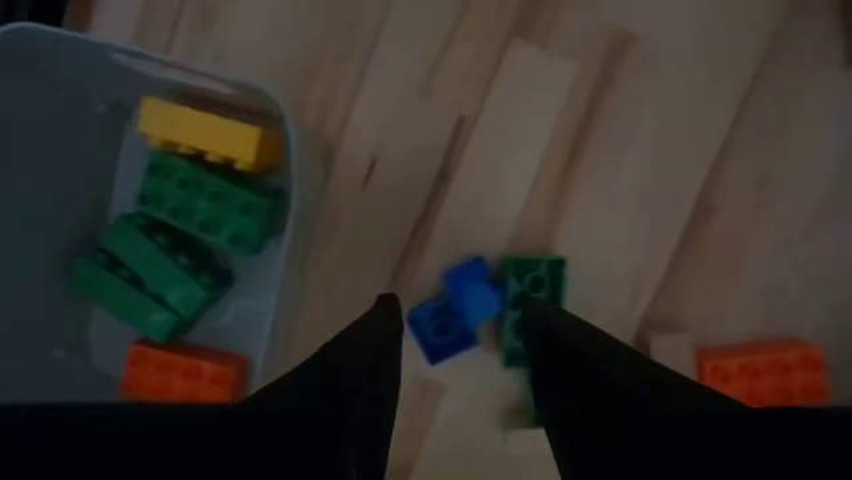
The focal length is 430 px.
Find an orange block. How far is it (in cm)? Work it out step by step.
Location: (176, 374)
Endpoints: (126, 368), (245, 380)
Span in the image = √((245 − 126)² + (380 − 368)²) = 120 px
True span ≈ 6.8 cm
Depth = focal length × true span ÷ span in the image = 430 × 6.8 ÷ 120 = 24.4 cm
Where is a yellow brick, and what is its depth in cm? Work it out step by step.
Location: (181, 128)
Endpoints: (204, 157), (214, 115)
Span in the image = √((214 − 204)² + (157 − 115)²) = 43 px
True span ≈ 2.3 cm
Depth = focal length × true span ÷ span in the image = 430 × 2.3 ÷ 43 = 23.0 cm
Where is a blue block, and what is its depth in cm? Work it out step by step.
Location: (445, 335)
Endpoints: (427, 300), (454, 355)
Span in the image = √((454 − 427)² + (355 − 300)²) = 61 px
True span ≈ 3.4 cm
Depth = focal length × true span ÷ span in the image = 430 × 3.4 ÷ 61 = 24.0 cm
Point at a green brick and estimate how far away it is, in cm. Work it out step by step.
Location: (208, 199)
Endpoints: (147, 169), (274, 230)
Span in the image = √((274 − 147)² + (230 − 169)²) = 141 px
True span ≈ 6.9 cm
Depth = focal length × true span ÷ span in the image = 430 × 6.9 ÷ 141 = 21.0 cm
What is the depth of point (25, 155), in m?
0.20
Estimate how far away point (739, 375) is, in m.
0.24
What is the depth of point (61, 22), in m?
0.25
